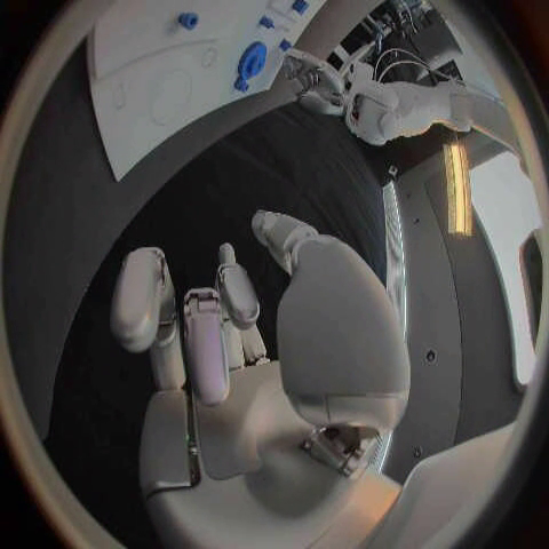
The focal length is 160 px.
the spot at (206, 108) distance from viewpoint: 19 centimeters
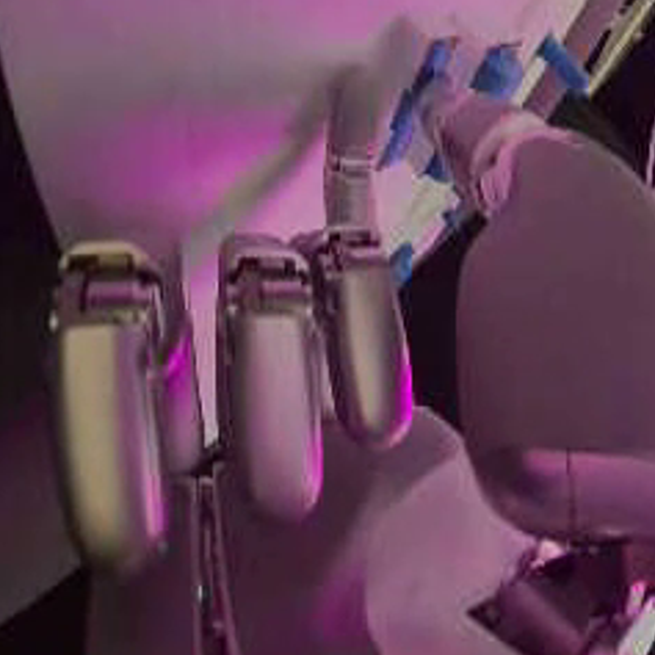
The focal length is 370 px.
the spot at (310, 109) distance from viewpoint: 11 centimeters
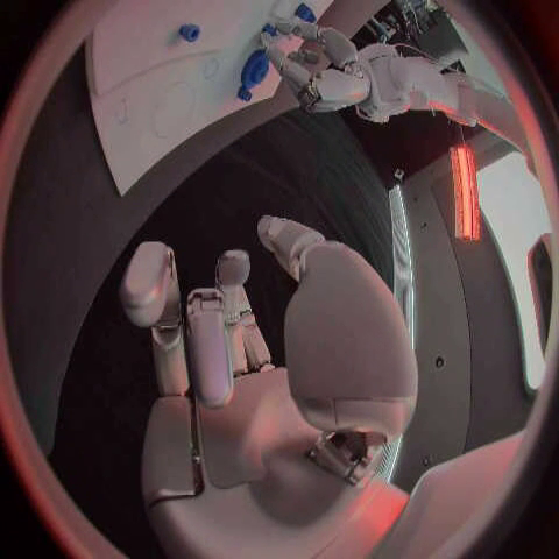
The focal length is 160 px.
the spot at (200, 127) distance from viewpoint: 19 centimeters
